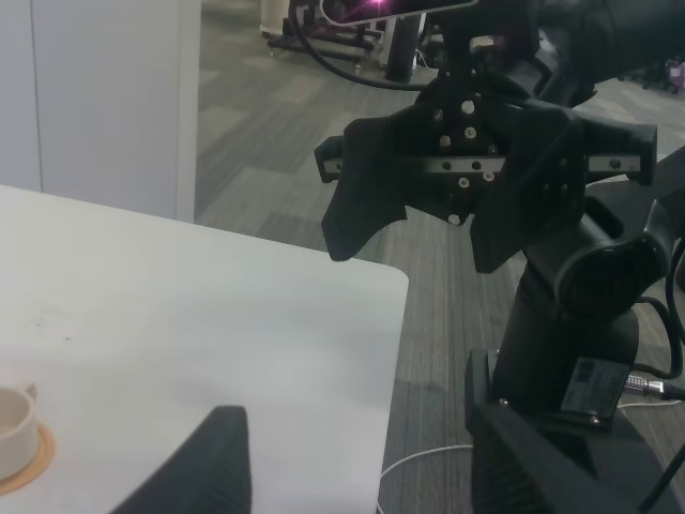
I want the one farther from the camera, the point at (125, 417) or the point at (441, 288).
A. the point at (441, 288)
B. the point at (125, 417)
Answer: A
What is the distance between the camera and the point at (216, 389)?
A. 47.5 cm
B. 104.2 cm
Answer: A
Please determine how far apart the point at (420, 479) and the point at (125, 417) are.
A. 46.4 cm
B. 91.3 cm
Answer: B
